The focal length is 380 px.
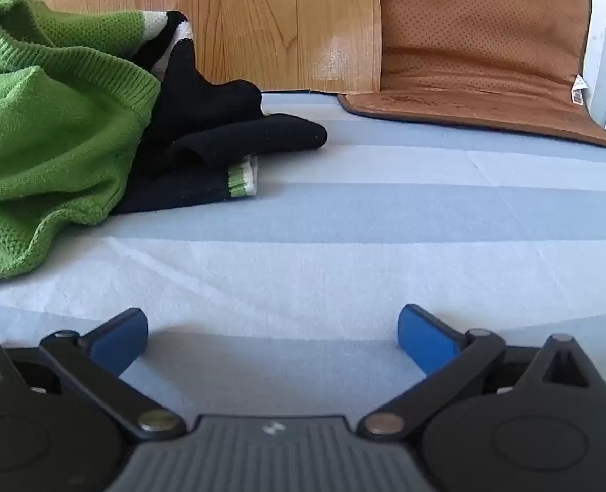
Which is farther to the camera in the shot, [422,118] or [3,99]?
[422,118]

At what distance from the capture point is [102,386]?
0.06 meters

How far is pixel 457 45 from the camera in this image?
394 millimetres

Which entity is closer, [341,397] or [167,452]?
[167,452]

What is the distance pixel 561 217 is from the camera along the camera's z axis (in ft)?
0.71

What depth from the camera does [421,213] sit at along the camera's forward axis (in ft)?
0.72

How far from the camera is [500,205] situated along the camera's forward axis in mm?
227

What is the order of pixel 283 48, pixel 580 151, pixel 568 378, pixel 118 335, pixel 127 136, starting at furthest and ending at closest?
1. pixel 283 48
2. pixel 580 151
3. pixel 127 136
4. pixel 118 335
5. pixel 568 378

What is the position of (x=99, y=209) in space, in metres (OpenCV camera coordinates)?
(-0.118, -0.020, 0.200)

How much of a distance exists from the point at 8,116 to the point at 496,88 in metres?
0.50

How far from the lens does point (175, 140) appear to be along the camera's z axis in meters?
0.23

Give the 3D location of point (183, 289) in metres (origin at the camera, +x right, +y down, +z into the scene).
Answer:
(-0.055, 0.020, 0.171)

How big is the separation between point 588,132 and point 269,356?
426 millimetres

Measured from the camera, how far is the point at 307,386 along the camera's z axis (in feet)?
0.44

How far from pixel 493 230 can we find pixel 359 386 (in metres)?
0.13

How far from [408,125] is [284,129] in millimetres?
136

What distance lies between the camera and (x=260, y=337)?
0.498 ft

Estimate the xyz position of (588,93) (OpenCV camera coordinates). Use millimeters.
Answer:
(441, -218, 427)

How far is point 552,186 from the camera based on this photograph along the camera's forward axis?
0.25 meters

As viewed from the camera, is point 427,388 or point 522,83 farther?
point 522,83

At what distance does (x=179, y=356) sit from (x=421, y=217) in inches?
5.93

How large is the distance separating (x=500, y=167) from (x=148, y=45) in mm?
283

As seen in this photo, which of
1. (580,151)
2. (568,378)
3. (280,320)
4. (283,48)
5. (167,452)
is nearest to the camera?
(167,452)
